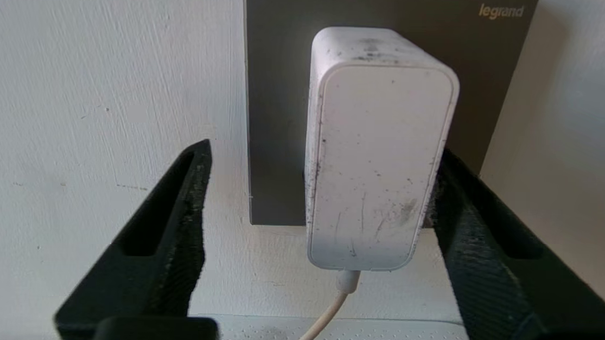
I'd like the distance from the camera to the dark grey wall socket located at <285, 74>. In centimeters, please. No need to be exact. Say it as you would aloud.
Twelve centimetres
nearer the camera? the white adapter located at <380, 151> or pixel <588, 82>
The white adapter located at <380, 151>
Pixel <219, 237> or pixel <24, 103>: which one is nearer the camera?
Pixel <24, 103>
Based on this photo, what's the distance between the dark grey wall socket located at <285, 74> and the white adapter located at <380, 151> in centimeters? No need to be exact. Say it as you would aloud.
Five centimetres
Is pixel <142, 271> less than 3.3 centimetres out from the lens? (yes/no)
No
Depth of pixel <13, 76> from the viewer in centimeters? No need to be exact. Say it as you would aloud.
Thirteen centimetres
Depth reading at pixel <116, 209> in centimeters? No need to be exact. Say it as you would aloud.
Fifteen centimetres
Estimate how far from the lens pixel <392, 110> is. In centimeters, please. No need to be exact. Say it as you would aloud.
Eight centimetres
